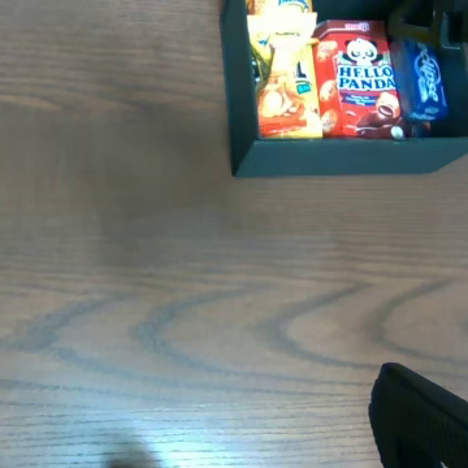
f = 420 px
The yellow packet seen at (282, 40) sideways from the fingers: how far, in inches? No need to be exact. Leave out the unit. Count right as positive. 4
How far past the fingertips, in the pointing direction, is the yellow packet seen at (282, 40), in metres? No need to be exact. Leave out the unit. 0.33
